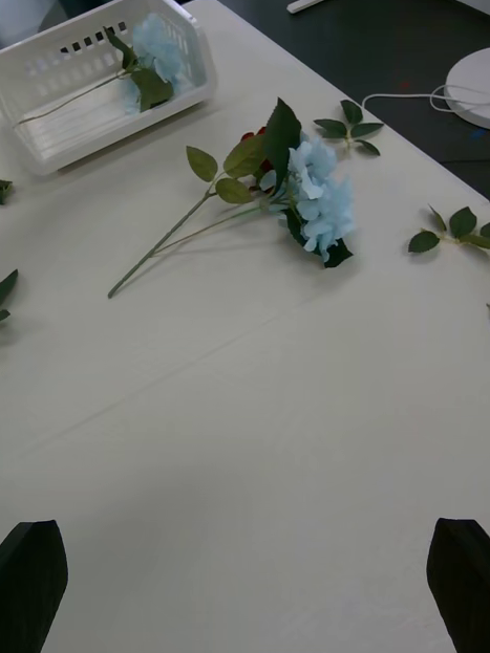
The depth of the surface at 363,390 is 0.45 m.
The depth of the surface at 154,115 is 0.71 m.
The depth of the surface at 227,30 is 0.89 m.
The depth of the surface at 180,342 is 0.51 m.
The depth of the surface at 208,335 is 0.51 m.
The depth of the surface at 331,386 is 0.46 m.
